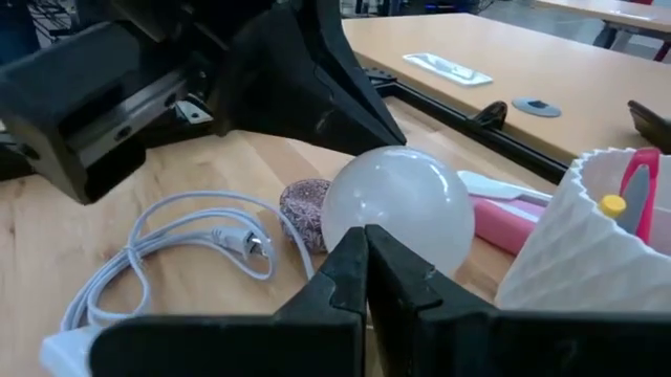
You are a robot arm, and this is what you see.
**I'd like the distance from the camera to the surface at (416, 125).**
Maybe 47.5 cm.

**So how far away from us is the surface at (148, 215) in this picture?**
Close to 29.4 cm.

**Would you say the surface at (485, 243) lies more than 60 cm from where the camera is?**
No.

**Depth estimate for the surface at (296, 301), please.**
The depth is 6.2 cm.

